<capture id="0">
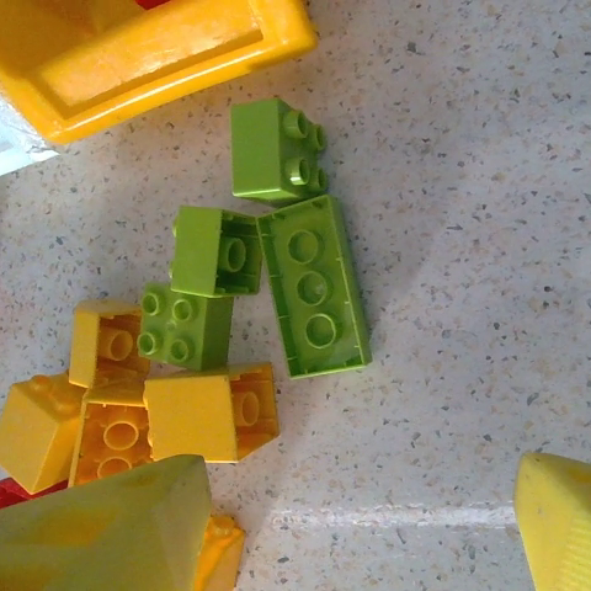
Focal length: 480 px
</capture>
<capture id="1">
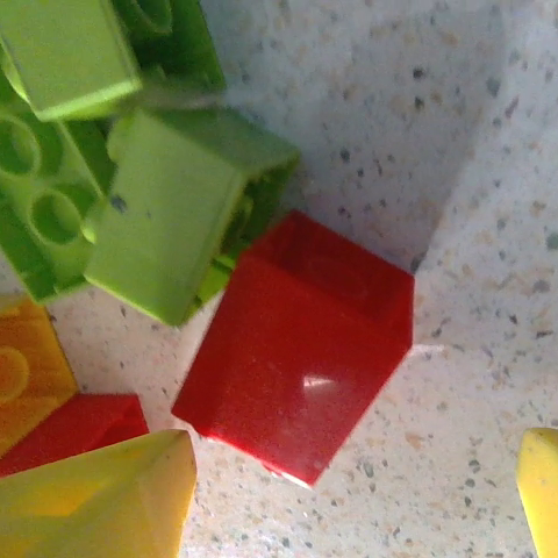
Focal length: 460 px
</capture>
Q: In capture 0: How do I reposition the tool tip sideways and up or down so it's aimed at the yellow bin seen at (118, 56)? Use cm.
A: 8.5 to the left and 7.5 up
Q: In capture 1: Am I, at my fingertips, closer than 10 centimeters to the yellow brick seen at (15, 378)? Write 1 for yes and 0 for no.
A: 1
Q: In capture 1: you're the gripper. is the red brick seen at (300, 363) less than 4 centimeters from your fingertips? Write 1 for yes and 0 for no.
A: 1
